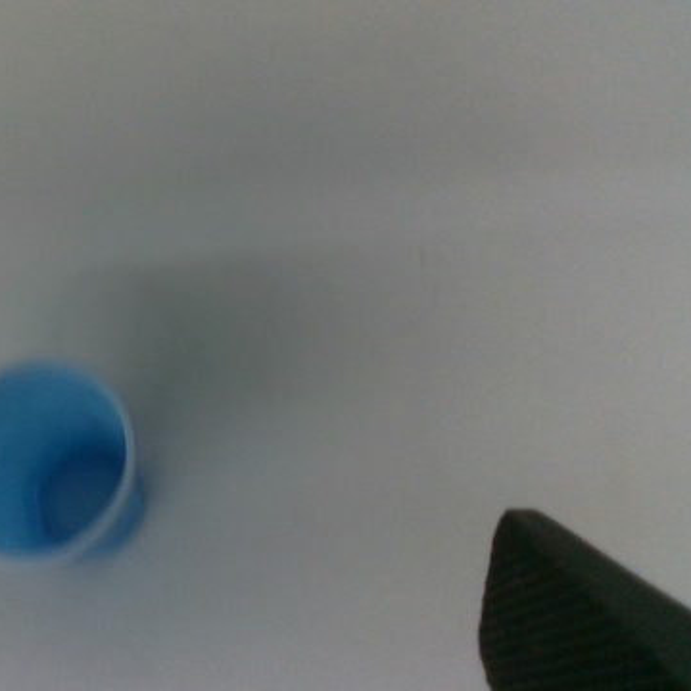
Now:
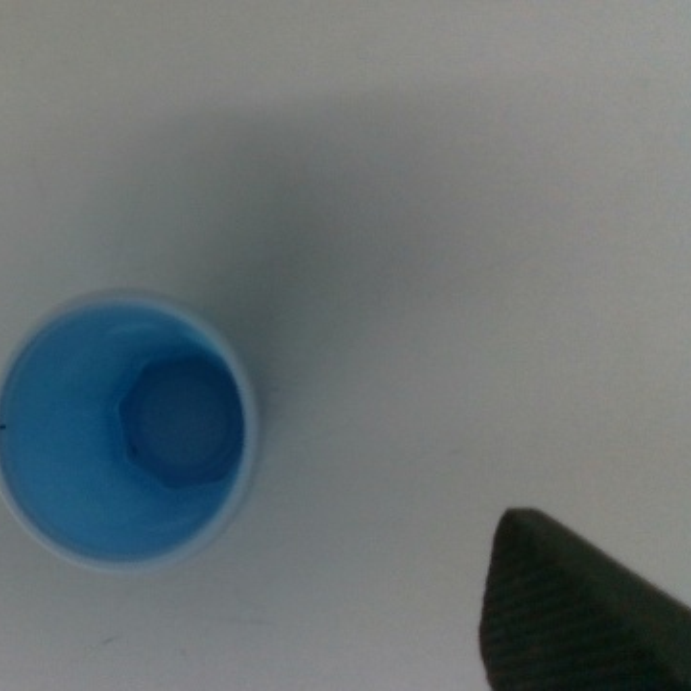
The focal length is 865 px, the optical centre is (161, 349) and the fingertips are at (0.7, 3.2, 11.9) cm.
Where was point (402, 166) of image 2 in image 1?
[256, 307]
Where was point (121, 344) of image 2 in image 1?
[44, 426]
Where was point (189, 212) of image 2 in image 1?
[101, 338]
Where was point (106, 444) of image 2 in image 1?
[26, 517]
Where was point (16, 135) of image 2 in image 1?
out of view
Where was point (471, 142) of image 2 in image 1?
[304, 293]
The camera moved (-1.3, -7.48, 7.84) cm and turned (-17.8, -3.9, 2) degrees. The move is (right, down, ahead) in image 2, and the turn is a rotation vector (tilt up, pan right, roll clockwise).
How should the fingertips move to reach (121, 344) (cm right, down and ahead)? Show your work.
In image 1: (44, 426)
Lens distortion: small
Corrected for the turn = (44, 426) rotated by (17.8, 3.9, -2) degrees = (100, 157)
Parallax in y = 157 − 344 = -187 px
Pixels from centre = 157 − 349 = -192 px
Depth = (focal length × move down − pixels from centre × move ahead) / parallax = (865 × (-7.48) − (-192) × 7.84) / (-187) = (-6470.2 − (-1505.28)) / (-187) = -4964.92 / (-187) = 26.6 cm
Right of the camera = (x − centre x) × depth / focal length = (121 − 161) × 26.6 / 865 = -1.2 cm
Down from the camera = (y − centre y) × depth / focal length = (344 − 349) × 26.6 / 865 = -0.2 cm
Offset = (right, down, depth) − fingertips = (-1.2, -0.2, 26.6) − (0.7, 3.2, 11.9) = (-1.9, -3.4, 14.7) cm
Between the fingers? no
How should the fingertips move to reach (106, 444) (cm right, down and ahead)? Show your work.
In image 1: (26, 517)
Lens distortion: small
Corrected for the turn = (26, 517) rotated by (17.8, 3.9, -2) degrees = (89, 249)
Parallax in y = 249 − 444 = -195 px
Pixels from centre = 249 − 349 = -100 px
Depth = (focal length × move down − pixels from centre × move ahead) / parallax = (865 × (-7.48) − (-100) × 7.84) / (-195) = (-6470.2 − (-784)) / (-195) = -5686.2 / (-195) = 29.2 cm
Right of the camera = (x − centre x) × depth / focal length = (106 − 161) × 29.2 / 865 = -1.9 cm
Down from the camera = (y − centre y) × depth / focal length = (444 − 349) × 29.2 / 865 = 3.2 cm
Offset = (right, down, depth) − fingertips = (-1.9, 3.2, 29.2) − (0.7, 3.2, 11.9) = (-2.6, 0.0, 17.3) cm
Between the fingers? no
